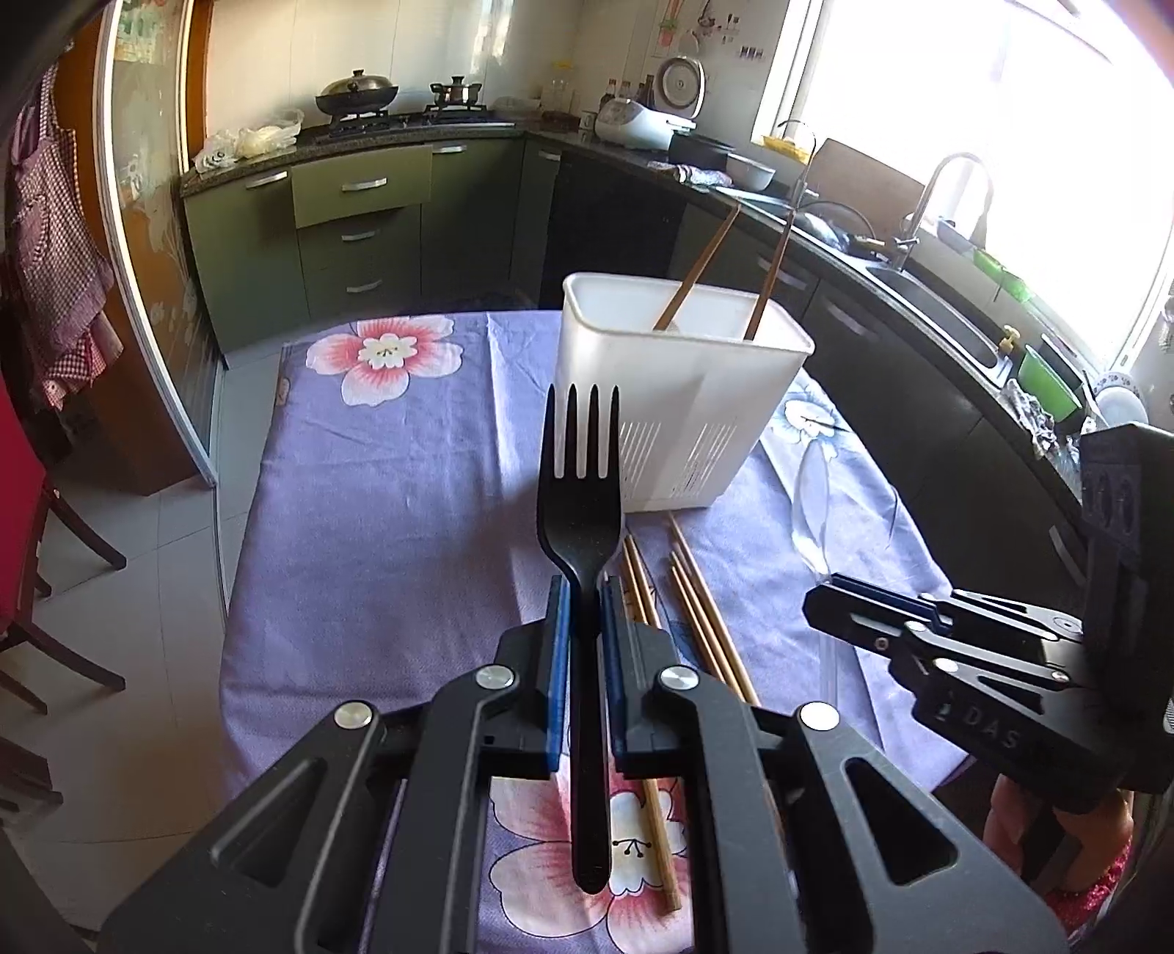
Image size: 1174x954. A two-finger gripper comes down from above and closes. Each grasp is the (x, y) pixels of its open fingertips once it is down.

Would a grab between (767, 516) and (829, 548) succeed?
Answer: No

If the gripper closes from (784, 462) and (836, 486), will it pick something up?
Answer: Yes

